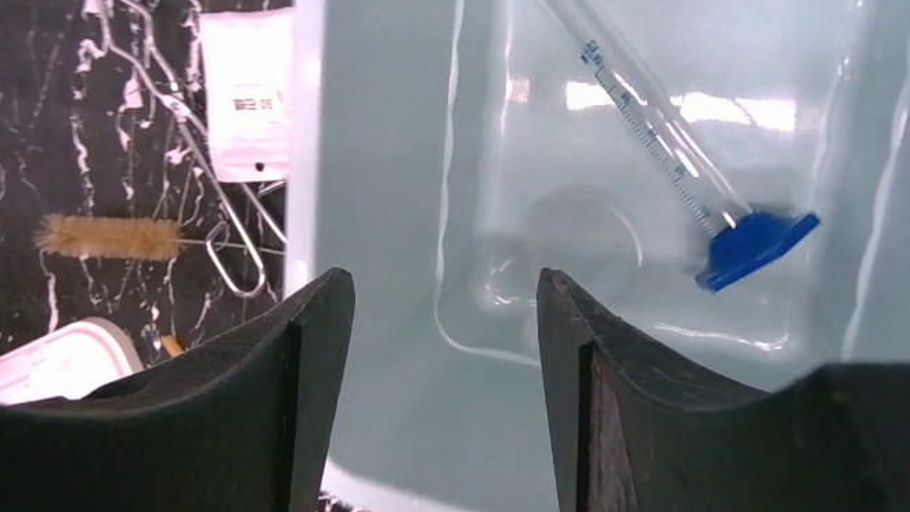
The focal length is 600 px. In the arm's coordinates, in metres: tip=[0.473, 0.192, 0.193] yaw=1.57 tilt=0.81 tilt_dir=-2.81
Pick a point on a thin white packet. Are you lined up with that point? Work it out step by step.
Thin white packet: at (245, 39)
Spot straight below the gripper: (556, 208)
Error right in the picture ≈ -0.177 m
Error up in the picture ≈ 0.092 m
Picture right, in the arm's axes = (cos(yaw), sin(yaw)) = (cos(1.57), sin(1.57)) = (0.001, 1.000)
Picture up, in the arm's axes = (-sin(yaw), cos(yaw)) = (-1.000, 0.001)
Move = error right × picture right + error up × picture up = -0.177 × (0.001, 1.000) + 0.092 × (-1.000, 0.001) = (-0.092, -0.177) m
Goal = tip + move = (0.473, 0.192) + (-0.092, -0.177) = (0.381, 0.015) m
Distance to move = √((-0.092)² + (-0.177)²) = 0.199 m
Lined up (within 0.02 m)? 0.199 ≥ 0.02, so no
